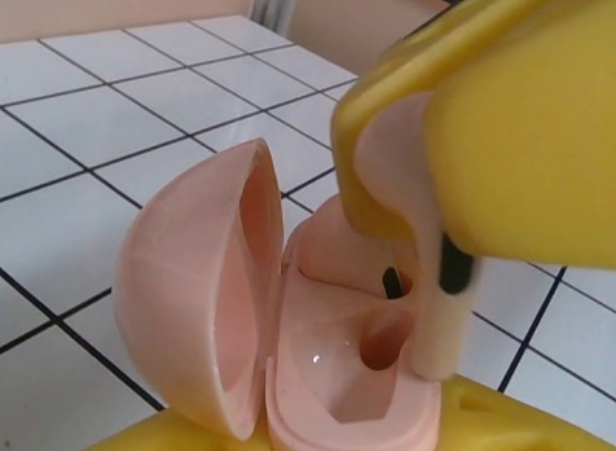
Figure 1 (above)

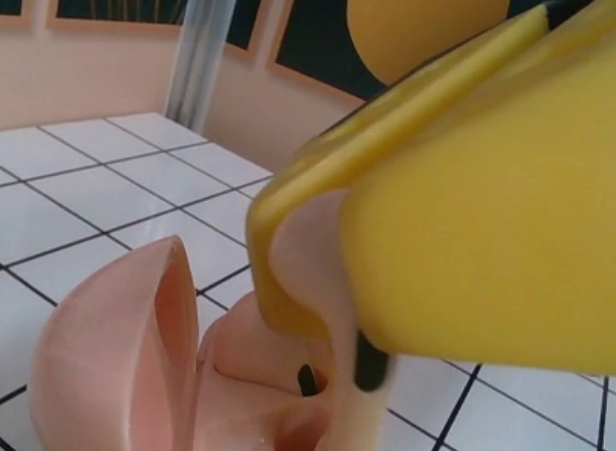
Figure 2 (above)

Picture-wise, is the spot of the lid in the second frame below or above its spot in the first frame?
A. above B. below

B.

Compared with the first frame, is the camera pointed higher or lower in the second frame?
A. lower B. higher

B.

